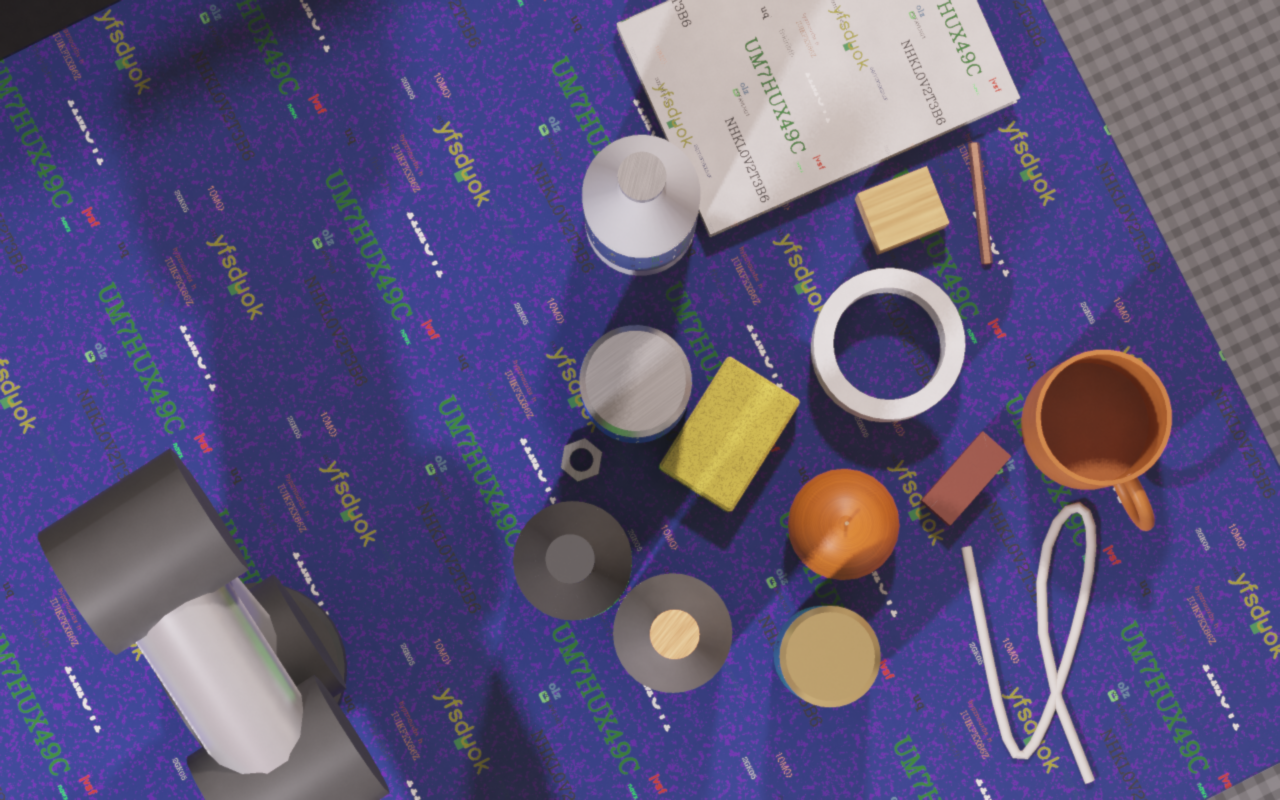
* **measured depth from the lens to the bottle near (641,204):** 2.63 meters
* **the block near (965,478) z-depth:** 2.87 meters
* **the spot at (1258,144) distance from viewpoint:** 3.62 meters
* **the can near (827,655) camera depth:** 2.77 meters
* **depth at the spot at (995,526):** 2.89 meters
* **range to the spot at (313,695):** 2.68 meters
